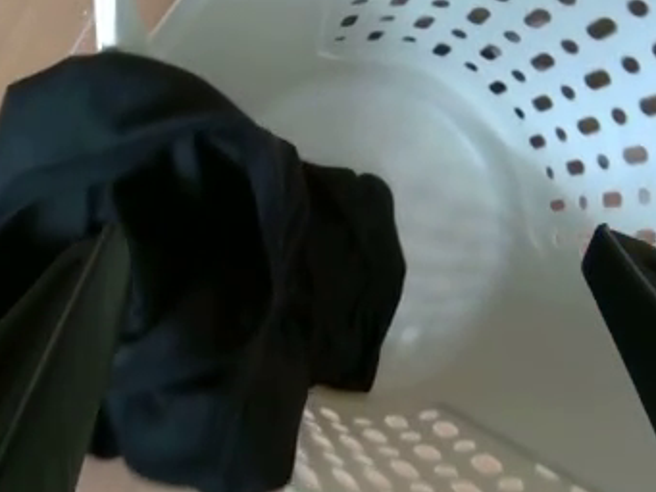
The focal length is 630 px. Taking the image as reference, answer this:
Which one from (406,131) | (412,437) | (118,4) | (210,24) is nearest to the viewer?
(118,4)

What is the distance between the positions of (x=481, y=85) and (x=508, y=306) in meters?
0.207

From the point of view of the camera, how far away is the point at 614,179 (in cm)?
50.8

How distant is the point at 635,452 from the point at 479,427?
0.136 metres

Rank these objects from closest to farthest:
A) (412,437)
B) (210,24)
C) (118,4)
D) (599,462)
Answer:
(118,4), (210,24), (599,462), (412,437)

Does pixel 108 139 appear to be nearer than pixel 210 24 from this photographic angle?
Yes

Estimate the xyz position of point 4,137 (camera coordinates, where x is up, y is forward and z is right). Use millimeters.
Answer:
(42, 241, -127)

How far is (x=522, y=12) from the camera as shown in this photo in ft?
1.517

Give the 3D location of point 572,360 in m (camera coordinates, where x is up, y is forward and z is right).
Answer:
(-0.092, 0.496, 0.194)

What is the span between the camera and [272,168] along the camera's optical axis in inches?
10.73

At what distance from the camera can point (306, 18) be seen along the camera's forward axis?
466 mm

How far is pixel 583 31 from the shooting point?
1.461ft

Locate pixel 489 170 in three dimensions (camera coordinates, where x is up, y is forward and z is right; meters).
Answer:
(0.074, 0.618, 0.157)

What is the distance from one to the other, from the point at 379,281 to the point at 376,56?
210 millimetres

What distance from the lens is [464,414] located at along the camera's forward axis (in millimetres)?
536

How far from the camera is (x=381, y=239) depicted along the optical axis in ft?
1.985

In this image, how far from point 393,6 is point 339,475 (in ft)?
1.137

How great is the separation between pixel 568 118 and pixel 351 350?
0.284m

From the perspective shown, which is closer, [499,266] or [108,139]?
[108,139]

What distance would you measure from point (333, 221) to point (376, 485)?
10.11 inches

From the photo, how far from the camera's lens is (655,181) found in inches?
18.52

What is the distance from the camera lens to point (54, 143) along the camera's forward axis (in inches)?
9.13

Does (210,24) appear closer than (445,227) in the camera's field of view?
Yes
